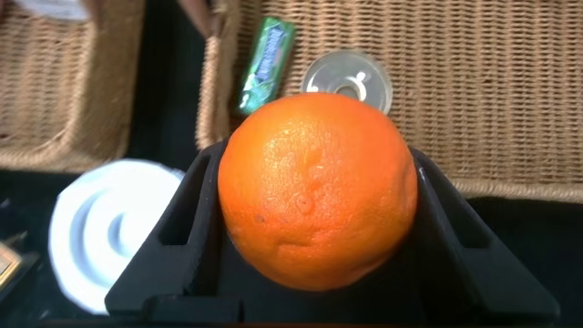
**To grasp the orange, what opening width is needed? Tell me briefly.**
To grasp the orange, the gripper must open about 6.4 centimetres.

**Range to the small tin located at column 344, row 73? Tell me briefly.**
The depth of the small tin located at column 344, row 73 is 21.4 centimetres.

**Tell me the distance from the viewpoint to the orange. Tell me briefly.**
The orange sits 8.2 centimetres from the camera.

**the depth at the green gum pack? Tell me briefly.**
In this image, the depth of the green gum pack is roughly 23.6 centimetres.

